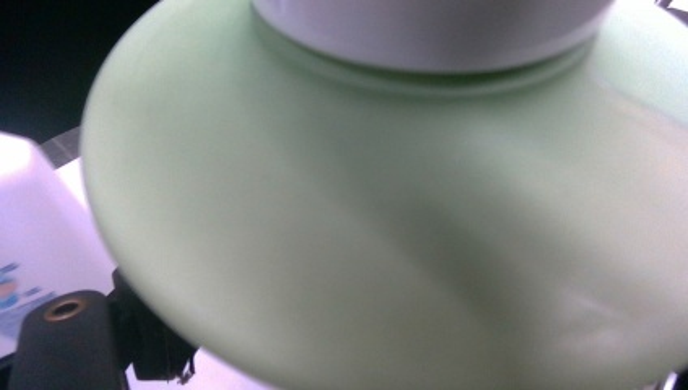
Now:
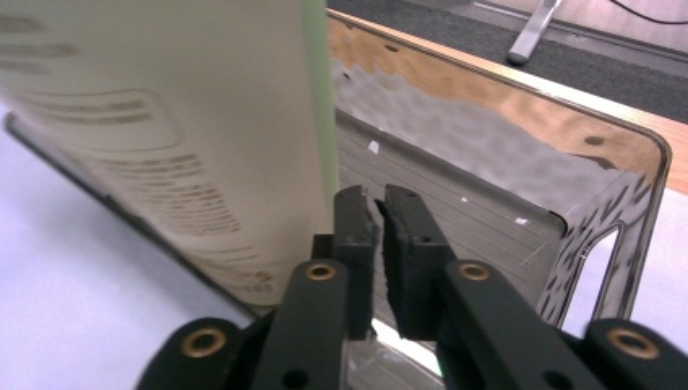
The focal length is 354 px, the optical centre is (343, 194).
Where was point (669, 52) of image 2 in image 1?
out of view
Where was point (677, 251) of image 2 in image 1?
out of view
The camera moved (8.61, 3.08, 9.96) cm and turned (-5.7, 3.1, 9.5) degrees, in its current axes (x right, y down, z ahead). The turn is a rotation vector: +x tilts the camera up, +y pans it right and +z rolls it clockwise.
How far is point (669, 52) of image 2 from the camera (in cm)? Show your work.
In image 1: out of view, so can't triangulate
Estimated depth ≈ 121.0 cm
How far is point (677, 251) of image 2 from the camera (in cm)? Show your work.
In image 1: out of view, so can't triangulate
Estimated depth ≈ 19.9 cm
